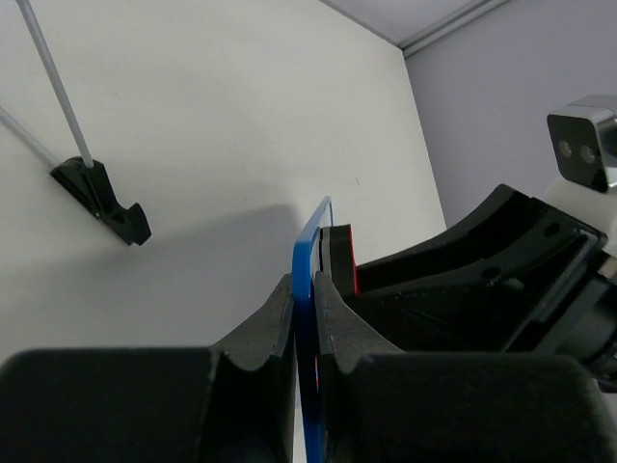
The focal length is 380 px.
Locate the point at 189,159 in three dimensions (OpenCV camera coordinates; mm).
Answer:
(-111, -71, 345)

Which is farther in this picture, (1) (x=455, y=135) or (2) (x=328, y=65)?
(1) (x=455, y=135)

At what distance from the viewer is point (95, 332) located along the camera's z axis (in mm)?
257

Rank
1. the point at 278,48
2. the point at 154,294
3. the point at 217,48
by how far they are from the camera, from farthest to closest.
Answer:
1. the point at 278,48
2. the point at 217,48
3. the point at 154,294

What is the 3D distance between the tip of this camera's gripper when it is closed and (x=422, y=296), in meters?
0.07

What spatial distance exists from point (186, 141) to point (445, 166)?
0.64 meters

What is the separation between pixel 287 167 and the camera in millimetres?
451

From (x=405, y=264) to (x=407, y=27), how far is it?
2.479 ft

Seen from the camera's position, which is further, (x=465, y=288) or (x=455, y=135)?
(x=455, y=135)

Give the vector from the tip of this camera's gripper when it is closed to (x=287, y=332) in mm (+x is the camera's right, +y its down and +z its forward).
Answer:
(-4, 5, -61)

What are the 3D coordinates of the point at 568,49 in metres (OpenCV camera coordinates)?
(0.465, -0.340, 0.676)

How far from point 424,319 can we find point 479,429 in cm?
16.3

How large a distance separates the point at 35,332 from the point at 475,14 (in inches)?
35.24

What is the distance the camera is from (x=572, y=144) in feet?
0.64

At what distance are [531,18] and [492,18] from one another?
2.90 inches

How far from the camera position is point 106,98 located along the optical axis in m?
0.30

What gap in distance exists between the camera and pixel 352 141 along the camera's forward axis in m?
0.58

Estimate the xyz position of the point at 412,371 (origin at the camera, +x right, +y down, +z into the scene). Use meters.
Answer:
(0.009, 0.011, 0.032)

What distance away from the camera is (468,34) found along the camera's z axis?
0.79 meters

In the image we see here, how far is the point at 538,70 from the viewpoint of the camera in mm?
708

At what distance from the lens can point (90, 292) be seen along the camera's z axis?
0.851 ft

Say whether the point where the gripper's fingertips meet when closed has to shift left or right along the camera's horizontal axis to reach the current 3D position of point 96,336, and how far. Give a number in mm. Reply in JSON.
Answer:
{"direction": "left", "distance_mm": 145}

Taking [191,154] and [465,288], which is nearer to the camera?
[465,288]

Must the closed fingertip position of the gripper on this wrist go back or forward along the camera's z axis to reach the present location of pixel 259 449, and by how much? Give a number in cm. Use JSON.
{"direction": "back", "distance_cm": 8.8}

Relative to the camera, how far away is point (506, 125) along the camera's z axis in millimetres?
750

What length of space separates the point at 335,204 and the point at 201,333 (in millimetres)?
264

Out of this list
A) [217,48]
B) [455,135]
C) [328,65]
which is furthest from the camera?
[455,135]
